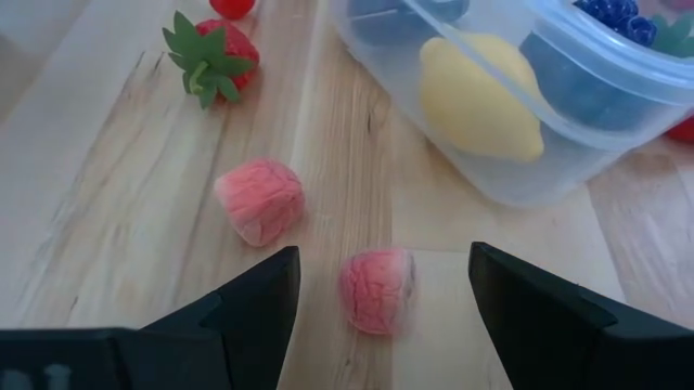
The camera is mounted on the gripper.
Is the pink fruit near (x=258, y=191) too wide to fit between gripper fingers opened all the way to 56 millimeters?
no

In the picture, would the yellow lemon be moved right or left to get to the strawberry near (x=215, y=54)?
left

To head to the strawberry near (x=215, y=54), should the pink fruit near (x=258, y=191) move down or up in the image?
up

